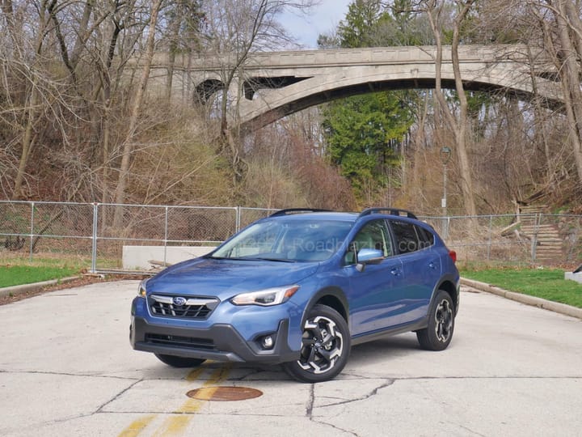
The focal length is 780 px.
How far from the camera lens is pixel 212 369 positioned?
26.6 ft

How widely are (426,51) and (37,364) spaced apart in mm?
38271

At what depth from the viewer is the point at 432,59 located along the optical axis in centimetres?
4738

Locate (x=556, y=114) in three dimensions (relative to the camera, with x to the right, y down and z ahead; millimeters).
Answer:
(9999, -3911, 29250)

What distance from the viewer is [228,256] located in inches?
339

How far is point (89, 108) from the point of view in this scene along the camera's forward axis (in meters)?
30.9

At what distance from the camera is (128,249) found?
2250cm

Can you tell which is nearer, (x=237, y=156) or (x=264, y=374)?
(x=264, y=374)

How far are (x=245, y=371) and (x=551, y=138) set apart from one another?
30.3m

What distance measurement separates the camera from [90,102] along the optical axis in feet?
90.0

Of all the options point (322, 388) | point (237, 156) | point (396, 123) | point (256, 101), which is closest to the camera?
point (322, 388)

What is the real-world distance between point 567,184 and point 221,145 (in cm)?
1629

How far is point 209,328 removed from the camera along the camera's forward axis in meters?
6.80

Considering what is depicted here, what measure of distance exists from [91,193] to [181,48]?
8.16m

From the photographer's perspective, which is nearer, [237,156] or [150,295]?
[150,295]

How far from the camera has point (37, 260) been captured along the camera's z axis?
2273cm

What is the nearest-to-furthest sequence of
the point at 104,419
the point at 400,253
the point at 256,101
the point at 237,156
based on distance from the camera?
the point at 104,419, the point at 400,253, the point at 237,156, the point at 256,101

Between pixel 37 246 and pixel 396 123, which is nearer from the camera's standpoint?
pixel 37 246

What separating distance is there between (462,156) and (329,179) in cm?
3036

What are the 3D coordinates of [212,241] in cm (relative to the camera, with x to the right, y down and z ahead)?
(-245, 72, 2411)

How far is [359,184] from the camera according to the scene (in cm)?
7350

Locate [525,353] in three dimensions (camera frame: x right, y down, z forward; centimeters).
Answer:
(286, 164, 948)

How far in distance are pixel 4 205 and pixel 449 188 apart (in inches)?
1148
